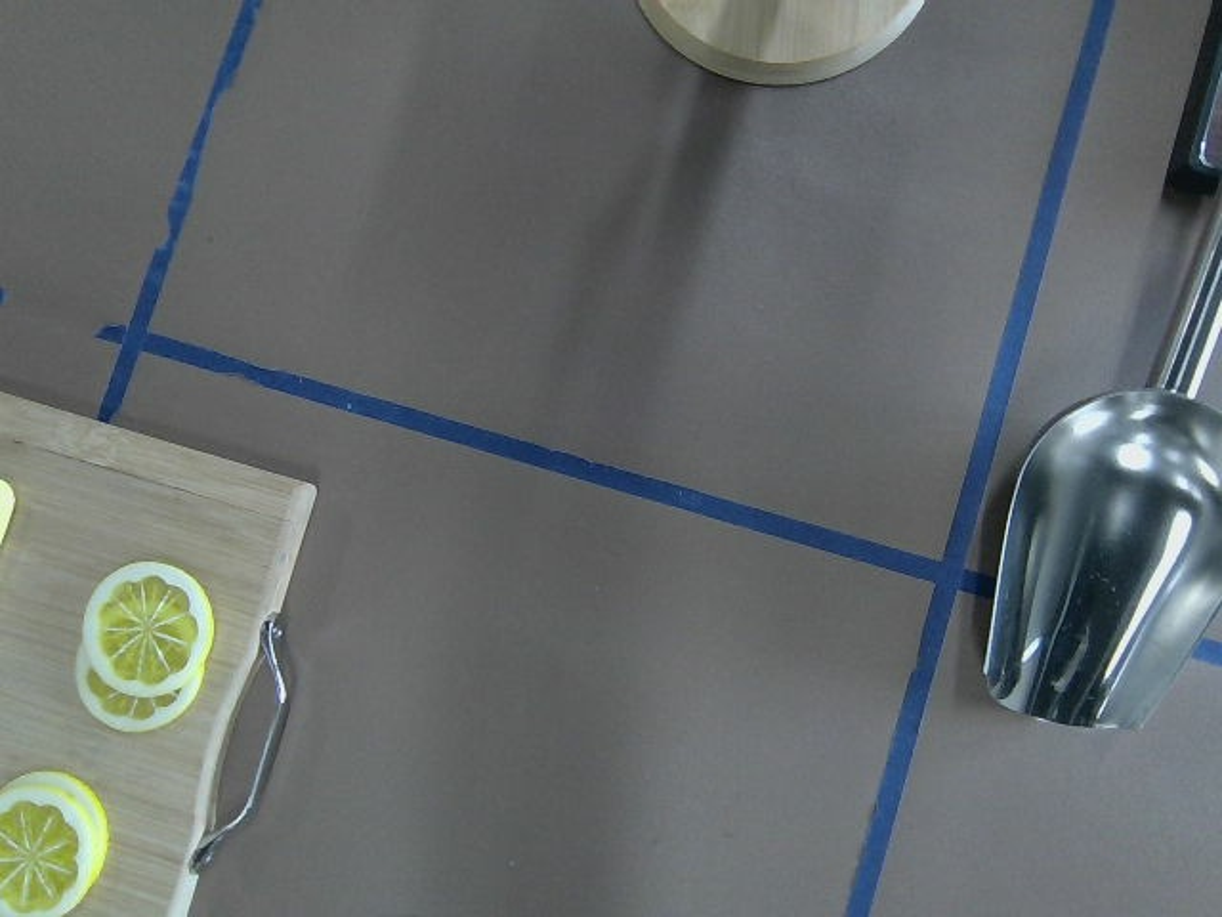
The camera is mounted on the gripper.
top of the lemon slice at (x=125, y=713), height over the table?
Approximately 1.8 cm.
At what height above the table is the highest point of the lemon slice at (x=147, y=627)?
Approximately 2.1 cm.
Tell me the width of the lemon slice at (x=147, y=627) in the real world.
Approximately 5.9 cm.
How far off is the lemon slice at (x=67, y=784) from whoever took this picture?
Approximately 39.0 cm.
